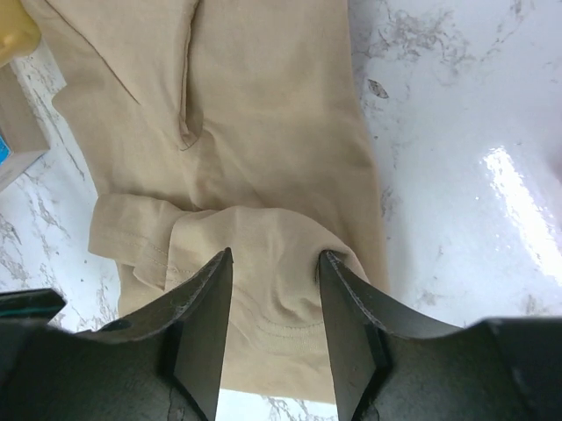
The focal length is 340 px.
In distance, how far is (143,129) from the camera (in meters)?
0.236

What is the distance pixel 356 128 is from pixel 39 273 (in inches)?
13.91

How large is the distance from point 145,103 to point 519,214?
0.728 ft

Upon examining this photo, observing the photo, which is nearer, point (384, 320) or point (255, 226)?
point (384, 320)

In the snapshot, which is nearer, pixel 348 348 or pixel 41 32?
pixel 348 348

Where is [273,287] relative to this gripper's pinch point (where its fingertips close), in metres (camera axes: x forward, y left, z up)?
(0.022, 0.001, -0.017)

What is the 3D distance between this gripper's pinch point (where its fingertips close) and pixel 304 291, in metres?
0.025

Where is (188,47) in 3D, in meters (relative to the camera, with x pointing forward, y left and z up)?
(0.203, 0.054, 0.098)

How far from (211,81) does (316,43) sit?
0.066 m

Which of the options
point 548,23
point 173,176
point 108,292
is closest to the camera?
point 548,23

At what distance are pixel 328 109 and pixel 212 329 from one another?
5.10 inches

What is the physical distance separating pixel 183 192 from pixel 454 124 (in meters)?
0.169

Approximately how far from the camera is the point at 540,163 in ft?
0.525

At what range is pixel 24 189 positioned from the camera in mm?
331

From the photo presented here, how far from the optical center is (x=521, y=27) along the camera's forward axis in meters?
0.152

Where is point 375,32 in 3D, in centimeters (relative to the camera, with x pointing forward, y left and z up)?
(17.6, -5.0, 9.2)

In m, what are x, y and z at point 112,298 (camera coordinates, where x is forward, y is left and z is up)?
(0.313, 0.153, -0.080)

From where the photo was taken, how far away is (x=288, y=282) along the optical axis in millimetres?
162

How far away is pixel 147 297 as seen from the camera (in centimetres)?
24.6

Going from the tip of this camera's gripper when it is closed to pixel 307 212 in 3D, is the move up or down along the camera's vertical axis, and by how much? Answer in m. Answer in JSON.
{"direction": "up", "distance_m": 0.020}

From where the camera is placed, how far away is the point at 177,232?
0.210 m

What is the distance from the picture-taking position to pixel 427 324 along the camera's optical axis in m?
0.073

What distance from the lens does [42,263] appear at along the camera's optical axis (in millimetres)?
347

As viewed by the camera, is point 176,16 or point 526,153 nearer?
point 526,153

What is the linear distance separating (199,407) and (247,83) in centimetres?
16.3

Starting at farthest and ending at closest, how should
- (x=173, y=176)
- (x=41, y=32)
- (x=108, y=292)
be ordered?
(x=108, y=292) → (x=41, y=32) → (x=173, y=176)

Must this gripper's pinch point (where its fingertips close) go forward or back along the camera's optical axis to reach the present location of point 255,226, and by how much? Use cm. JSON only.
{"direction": "forward", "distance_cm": 2.9}
